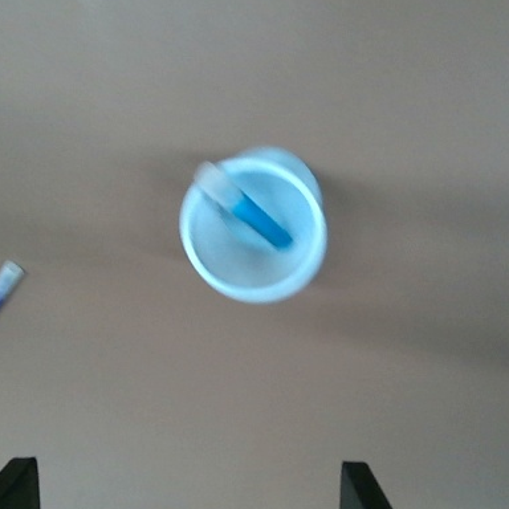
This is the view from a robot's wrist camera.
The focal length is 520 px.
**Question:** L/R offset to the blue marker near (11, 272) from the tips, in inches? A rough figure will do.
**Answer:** 7 inches left

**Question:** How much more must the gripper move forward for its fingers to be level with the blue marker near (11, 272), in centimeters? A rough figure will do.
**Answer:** 31 centimeters

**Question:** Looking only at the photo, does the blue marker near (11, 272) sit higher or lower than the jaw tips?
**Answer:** higher

